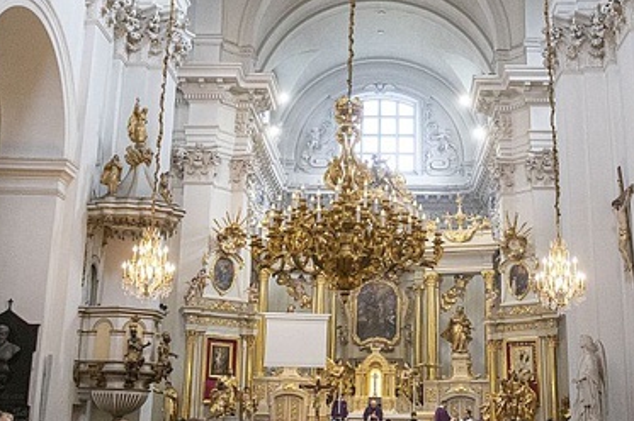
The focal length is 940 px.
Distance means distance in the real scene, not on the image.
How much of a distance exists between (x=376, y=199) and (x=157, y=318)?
5.07 m

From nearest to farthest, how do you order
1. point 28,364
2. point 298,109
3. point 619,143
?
point 28,364
point 619,143
point 298,109

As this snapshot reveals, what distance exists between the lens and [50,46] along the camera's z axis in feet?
37.2

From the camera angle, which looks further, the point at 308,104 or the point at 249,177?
the point at 308,104

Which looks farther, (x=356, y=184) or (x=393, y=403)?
(x=393, y=403)

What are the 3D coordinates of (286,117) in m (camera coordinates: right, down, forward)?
(-1.03, -3.17, 31.98)

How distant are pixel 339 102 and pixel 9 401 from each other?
16.4ft

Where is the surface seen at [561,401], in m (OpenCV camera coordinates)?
(3.96, 3.07, 15.23)

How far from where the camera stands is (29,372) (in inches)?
432

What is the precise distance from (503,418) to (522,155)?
6112 millimetres

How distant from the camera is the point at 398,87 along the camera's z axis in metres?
33.2

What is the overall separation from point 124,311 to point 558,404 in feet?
27.5

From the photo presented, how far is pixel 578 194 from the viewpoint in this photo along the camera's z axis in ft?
44.5

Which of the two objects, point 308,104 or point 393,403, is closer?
point 393,403

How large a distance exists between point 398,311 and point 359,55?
9256mm

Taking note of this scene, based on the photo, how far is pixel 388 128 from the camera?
3318 centimetres

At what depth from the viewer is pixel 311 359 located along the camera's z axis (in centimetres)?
2158

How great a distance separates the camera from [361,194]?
29.2ft

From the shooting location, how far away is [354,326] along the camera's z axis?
27.6 meters

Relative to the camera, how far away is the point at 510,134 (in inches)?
858

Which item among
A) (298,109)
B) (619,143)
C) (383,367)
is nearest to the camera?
(619,143)

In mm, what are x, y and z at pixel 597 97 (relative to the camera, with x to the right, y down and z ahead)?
(4118, -1653, 13471)

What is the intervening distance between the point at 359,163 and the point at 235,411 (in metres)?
12.1
